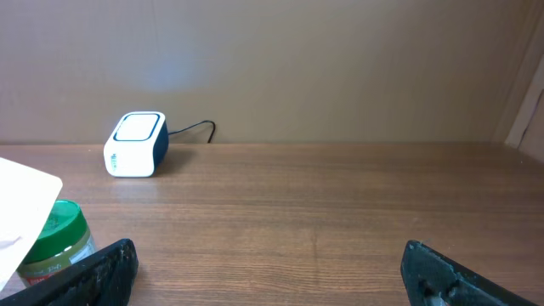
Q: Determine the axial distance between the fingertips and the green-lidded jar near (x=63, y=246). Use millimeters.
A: 125 mm
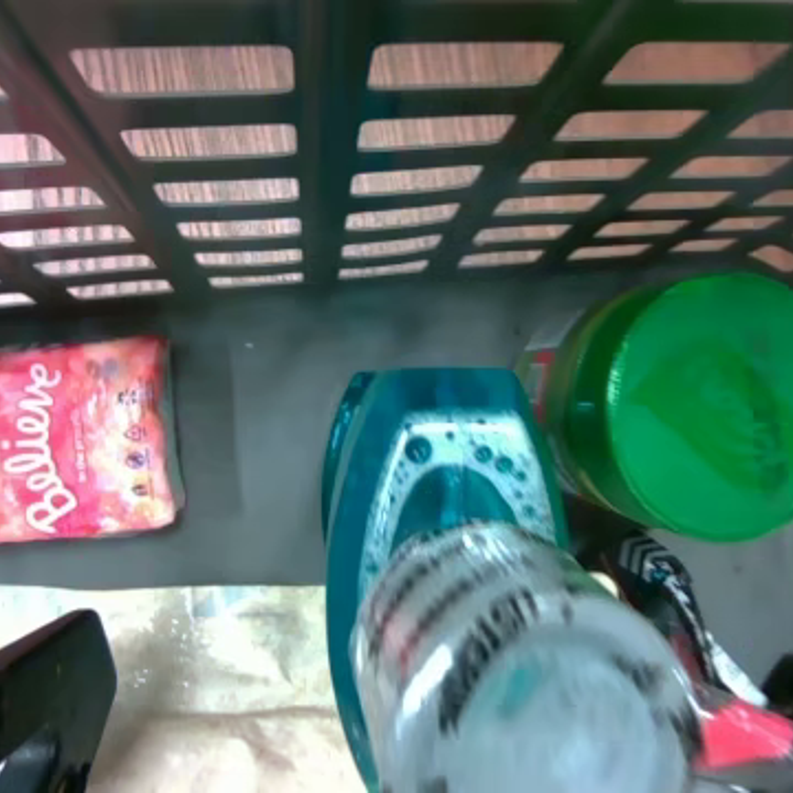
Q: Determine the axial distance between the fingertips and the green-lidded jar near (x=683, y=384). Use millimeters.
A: 83 mm
